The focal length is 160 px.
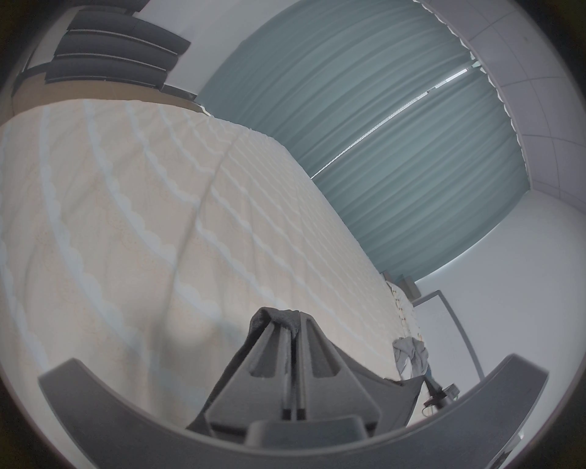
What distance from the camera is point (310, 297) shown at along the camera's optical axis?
299 millimetres

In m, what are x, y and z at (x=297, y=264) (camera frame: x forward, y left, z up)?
(0.330, -0.012, -0.064)

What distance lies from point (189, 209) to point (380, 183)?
1.55 meters

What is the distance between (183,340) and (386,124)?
1.76m

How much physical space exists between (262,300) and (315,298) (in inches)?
5.60

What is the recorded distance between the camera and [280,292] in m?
0.24

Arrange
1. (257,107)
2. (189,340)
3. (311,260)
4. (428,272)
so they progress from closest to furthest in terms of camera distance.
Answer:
(189,340), (311,260), (257,107), (428,272)

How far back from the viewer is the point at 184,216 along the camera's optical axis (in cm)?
17.7

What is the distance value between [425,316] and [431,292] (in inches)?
12.96

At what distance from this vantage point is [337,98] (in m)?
1.13

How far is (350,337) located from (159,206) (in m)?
0.45

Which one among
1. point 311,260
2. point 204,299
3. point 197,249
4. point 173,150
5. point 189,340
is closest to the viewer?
point 189,340

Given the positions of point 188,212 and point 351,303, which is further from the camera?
point 351,303

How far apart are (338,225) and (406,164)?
1011mm

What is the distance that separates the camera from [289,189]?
58.2cm

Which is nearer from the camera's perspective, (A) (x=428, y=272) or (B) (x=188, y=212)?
(B) (x=188, y=212)

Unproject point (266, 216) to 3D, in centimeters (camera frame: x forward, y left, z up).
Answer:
(34.4, 5.4, 3.9)

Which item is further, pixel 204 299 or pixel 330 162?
pixel 330 162

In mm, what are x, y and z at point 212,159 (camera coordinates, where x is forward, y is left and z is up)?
(290, 165, 156)

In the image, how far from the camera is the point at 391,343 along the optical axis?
0.54 m

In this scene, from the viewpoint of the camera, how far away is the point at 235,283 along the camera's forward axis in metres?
0.19

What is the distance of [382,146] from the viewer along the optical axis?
1.20 m

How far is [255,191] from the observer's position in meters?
0.36
